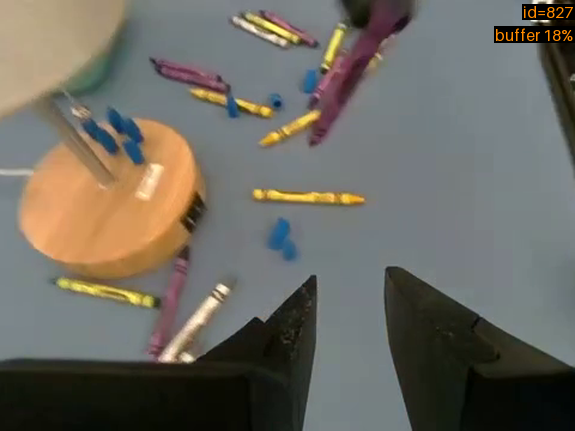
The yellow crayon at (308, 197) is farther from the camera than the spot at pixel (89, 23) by 15.6 cm.
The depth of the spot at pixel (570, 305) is 26.7 cm.
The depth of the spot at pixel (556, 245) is 29.0 cm.
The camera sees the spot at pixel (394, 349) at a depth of 9.2 cm.
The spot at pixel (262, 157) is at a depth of 35.6 cm.
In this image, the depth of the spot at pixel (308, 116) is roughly 36.7 cm.
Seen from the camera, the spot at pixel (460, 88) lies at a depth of 38.1 cm.
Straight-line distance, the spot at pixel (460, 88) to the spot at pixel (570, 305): 22.7 cm.
